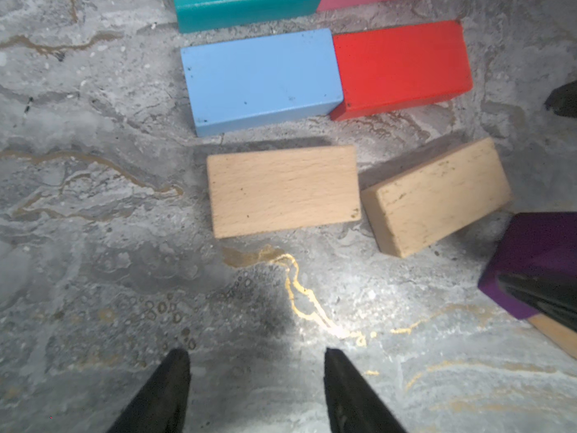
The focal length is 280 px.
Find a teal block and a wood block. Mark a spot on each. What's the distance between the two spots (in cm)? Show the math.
Teal block: pixel (218, 1), depth ≈ 10.5 cm
Wood block: pixel (295, 188), depth ≈ 10.7 cm
Gap across the image ≈ 7.2 cm
Depth gap = 10.7 − 10.5 = 0.2 cm
Total distance = √(gap across the image² + depth gap²) = √(7.2² + 0.2²) = 7.2 cm
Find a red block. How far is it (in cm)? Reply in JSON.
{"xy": [405, 66], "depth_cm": 11.4}
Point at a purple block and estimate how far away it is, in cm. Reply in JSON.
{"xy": [551, 241], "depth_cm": 11.7}
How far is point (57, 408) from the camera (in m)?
0.106
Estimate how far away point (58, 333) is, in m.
0.107
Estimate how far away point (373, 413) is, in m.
0.066
